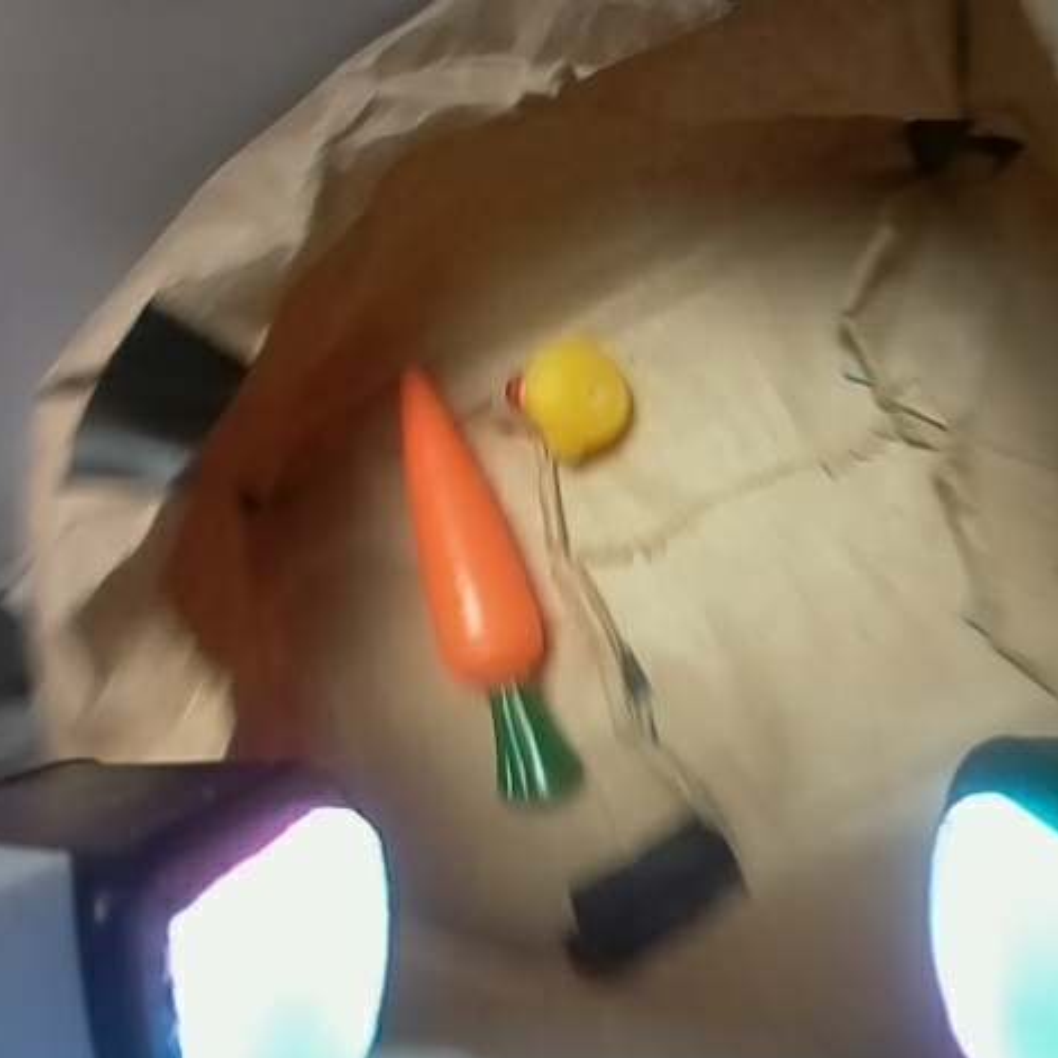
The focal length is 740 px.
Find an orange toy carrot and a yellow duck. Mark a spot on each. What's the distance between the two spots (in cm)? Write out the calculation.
Orange toy carrot: at (481, 605), depth ≈ 20.2 cm
Yellow duck: at (571, 394), depth ≈ 21.0 cm
Offset across the image ≈ 6.4 cm
Depth offset = 21.0 - 20.2 = 0.8 cm
Distance = √(offset across the image² + depth offset²) = √(6.4² + 0.8²) = 6.4 cm
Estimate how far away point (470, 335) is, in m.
0.228
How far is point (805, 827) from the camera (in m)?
0.204
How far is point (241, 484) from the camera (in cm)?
21.4
